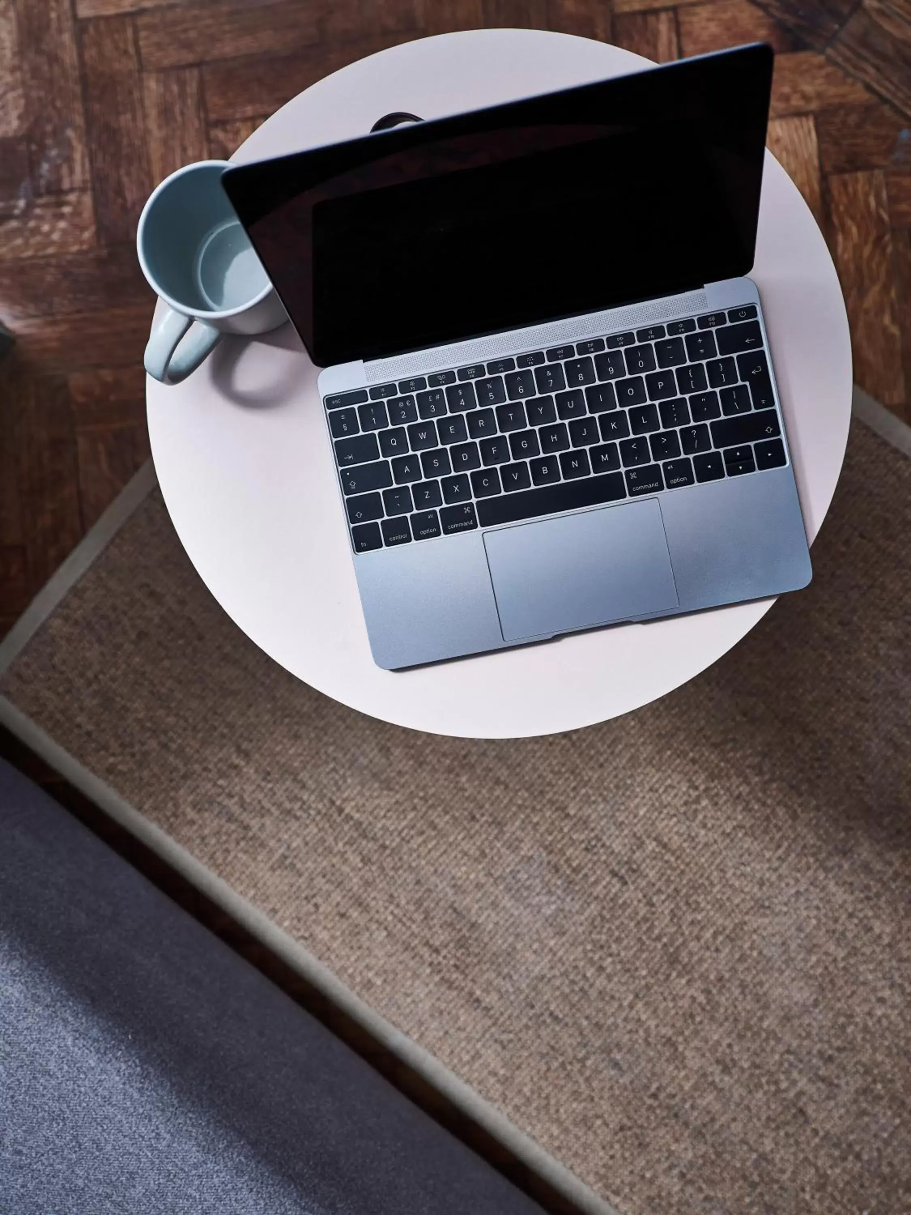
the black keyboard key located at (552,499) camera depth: 89 cm
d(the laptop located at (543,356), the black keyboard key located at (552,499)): 9 cm
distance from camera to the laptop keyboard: 89 cm
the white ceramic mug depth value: 92 cm
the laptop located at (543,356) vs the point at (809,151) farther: The point at (809,151)
